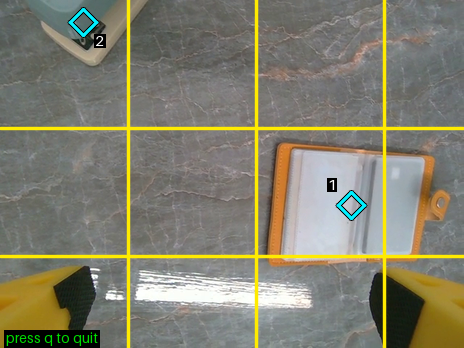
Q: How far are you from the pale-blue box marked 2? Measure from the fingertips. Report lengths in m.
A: 0.15
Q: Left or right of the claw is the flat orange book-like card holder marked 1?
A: right
